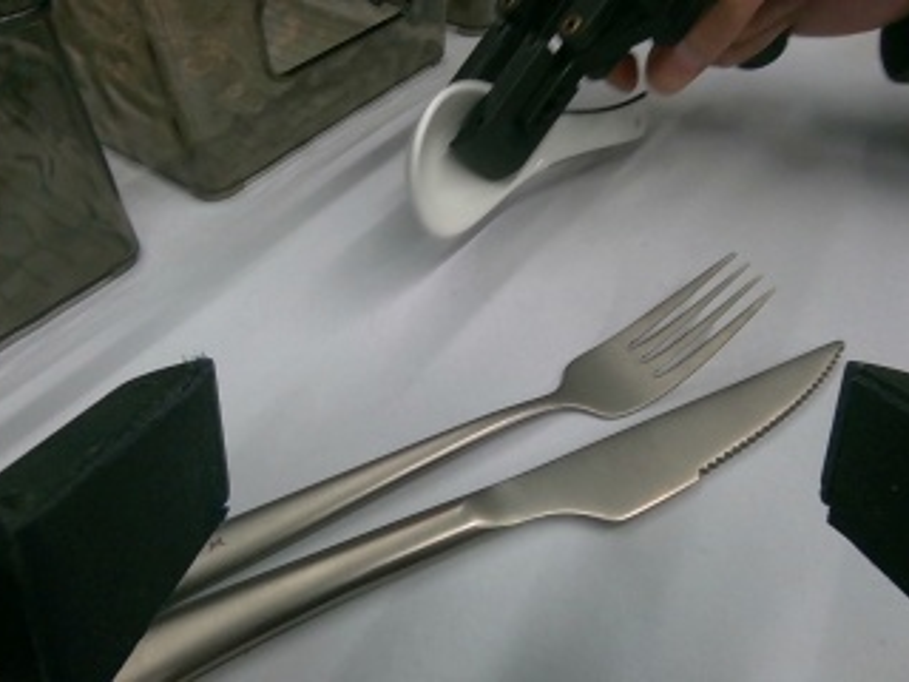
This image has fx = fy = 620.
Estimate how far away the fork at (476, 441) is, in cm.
17.7
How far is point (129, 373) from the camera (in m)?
0.171
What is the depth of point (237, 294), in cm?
19.3
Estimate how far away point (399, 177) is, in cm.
23.7
